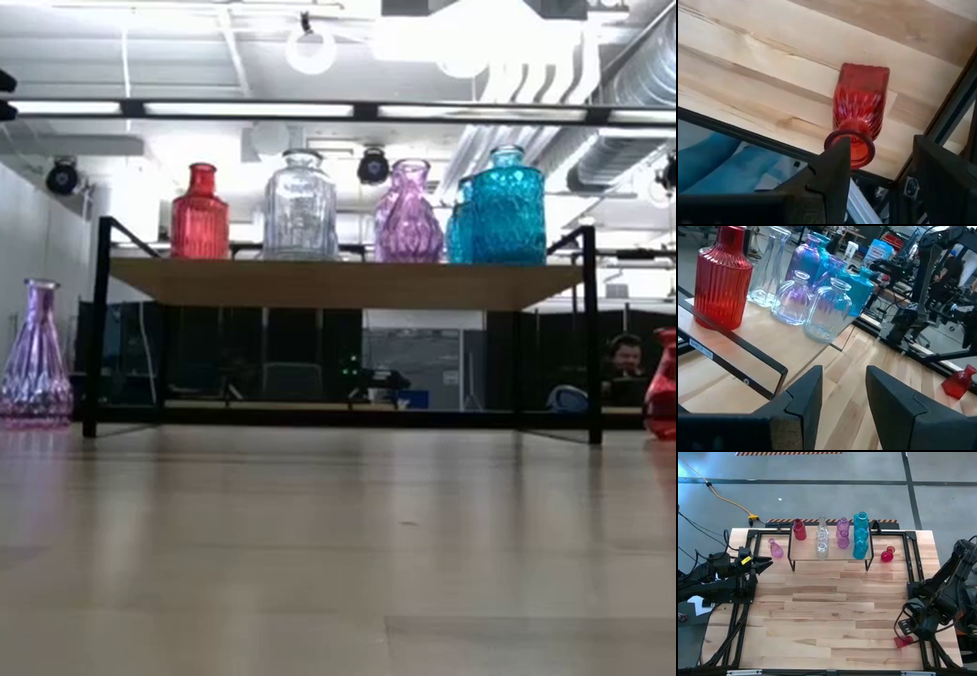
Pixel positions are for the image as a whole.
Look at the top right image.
(1) How far from the tips of my gripper is the fallen red vase at (859,111)? Round it.
Solution: About 8 centimeters.
